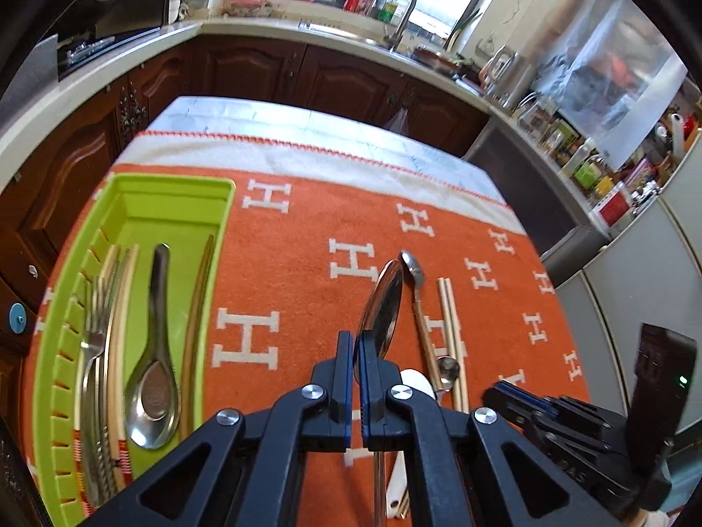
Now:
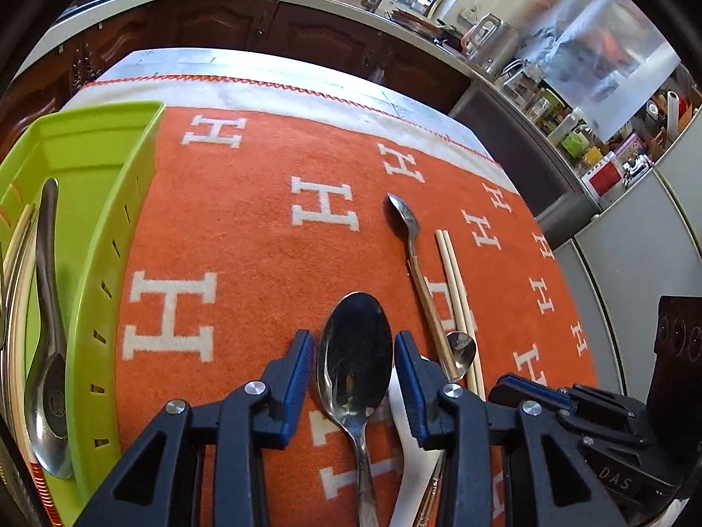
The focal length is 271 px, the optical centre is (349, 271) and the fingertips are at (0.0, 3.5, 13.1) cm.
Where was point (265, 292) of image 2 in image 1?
[313, 326]
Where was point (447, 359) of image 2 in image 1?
[436, 376]
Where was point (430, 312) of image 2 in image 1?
[426, 343]
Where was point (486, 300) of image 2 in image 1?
[478, 333]
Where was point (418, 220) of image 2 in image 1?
[424, 271]
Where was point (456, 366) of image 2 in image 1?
[442, 381]
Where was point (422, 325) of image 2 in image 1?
[421, 351]
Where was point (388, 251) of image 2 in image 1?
[400, 297]
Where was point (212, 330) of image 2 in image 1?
[277, 350]
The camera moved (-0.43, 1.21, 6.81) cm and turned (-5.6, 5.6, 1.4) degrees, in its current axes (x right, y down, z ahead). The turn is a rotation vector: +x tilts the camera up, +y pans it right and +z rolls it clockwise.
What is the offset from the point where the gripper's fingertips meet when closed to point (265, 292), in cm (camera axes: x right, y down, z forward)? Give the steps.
In image 1: (313, 326)
Lens distortion: too large to triangulate
Estimated depth ≈ 13.2 cm
Right of the camera = (x − centre x) × depth ÷ focal length = (265 − 349) × 13.2 ÷ 271 = -4.1 cm
Down from the camera = (y − centre y) × depth ÷ focal length = (292 − 271) × 13.2 ÷ 271 = 1.0 cm
From the fingertips = (right, down, depth) − fingertips = (-4.1, 1.0, 13.2) − (0.0, 3.5, 13.1) = (-4.1, -2.5, 0.1) cm
Would the fingertips close on that exact spot? no
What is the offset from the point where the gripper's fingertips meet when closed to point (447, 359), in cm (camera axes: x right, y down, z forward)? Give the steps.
In image 1: (436, 376)
Lens distortion: too large to triangulate
Estimated depth ≈ 14.5 cm
Right of the camera ≈ 5.7 cm
Down from the camera ≈ 5.1 cm
From the fingertips = (right, down, depth) − fingertips = (5.7, 5.1, 14.5) − (0.0, 3.5, 13.1) = (5.7, 1.6, 1.4) cm
Would the fingertips close on that exact spot? no
